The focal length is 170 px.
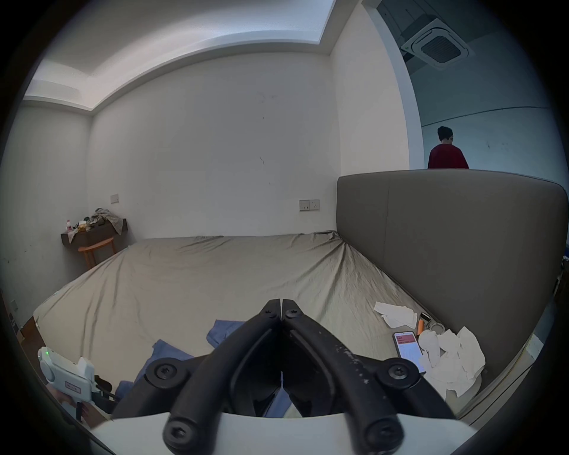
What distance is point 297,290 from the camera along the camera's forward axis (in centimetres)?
67.8

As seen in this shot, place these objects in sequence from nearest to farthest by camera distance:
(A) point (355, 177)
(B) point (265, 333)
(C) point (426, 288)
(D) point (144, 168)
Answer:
(B) point (265, 333) < (C) point (426, 288) < (A) point (355, 177) < (D) point (144, 168)

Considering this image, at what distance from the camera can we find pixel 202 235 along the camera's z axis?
1.453 m

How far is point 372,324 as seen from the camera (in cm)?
44.2

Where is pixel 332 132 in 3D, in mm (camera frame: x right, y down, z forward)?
(425, -838, 1291)

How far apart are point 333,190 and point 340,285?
0.938 metres

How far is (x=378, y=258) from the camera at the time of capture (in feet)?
2.580

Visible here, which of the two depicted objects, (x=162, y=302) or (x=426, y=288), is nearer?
(x=426, y=288)

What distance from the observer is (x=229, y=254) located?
106.6 centimetres

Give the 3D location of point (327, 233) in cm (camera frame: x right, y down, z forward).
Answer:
(37.6, 4.9, 146.1)

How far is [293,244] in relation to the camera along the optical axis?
123.4 cm

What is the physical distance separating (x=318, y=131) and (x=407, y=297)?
53.98 inches

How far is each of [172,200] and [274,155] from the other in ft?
3.417

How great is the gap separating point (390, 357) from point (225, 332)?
488 mm

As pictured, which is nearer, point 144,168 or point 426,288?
point 426,288

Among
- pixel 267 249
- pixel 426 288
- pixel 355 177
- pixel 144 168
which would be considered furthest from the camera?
pixel 144 168

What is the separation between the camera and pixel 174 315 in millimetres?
483

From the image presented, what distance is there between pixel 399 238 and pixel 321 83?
150.7 cm

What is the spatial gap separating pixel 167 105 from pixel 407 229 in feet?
7.055

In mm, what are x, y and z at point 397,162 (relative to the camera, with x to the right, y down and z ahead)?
(546, -316, 656)

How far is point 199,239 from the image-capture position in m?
1.387

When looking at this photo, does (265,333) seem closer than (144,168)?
Yes

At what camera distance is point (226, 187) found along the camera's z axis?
1.367 meters
